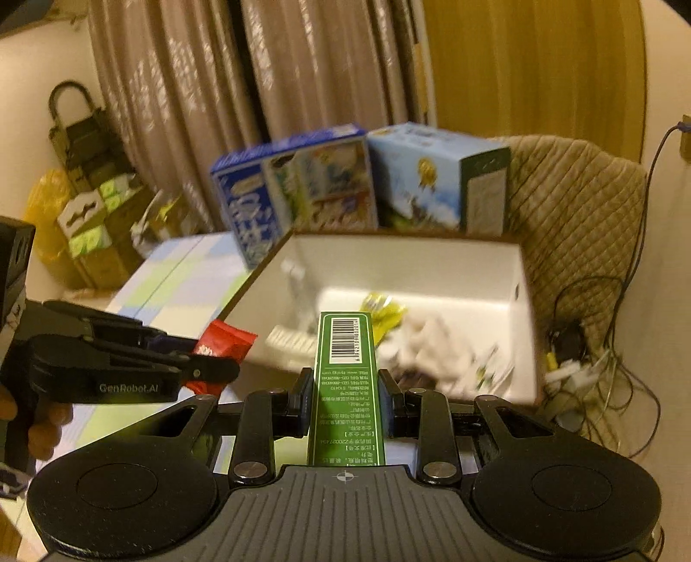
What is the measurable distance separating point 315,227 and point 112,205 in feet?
4.636

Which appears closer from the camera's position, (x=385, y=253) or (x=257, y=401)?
(x=257, y=401)

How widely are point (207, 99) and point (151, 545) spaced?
1858 mm

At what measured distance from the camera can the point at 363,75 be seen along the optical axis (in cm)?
119.4

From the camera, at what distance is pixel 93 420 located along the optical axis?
40.1 cm

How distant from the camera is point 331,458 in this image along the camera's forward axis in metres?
0.105

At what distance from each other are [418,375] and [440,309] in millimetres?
143

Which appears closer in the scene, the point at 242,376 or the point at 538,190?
the point at 242,376

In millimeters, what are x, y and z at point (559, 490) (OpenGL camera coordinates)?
(41, -36, -44)

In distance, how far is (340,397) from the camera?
0.125 meters

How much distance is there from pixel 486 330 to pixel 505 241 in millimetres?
127

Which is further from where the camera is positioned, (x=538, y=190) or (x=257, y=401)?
(x=538, y=190)

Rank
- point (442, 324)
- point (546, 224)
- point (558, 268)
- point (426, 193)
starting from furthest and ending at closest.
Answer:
point (558, 268), point (546, 224), point (426, 193), point (442, 324)

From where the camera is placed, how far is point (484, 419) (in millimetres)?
76

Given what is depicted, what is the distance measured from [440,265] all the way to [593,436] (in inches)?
22.32

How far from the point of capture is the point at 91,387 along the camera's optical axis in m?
0.112

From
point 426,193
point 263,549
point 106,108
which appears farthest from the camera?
point 106,108

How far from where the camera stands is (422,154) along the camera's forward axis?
0.464m

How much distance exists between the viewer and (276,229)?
599 millimetres

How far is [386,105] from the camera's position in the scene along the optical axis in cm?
122.5

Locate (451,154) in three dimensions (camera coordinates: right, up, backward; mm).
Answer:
(157, 213, -424)

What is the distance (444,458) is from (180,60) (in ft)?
6.364

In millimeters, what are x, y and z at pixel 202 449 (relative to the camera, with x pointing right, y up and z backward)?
(-34, -36, -67)
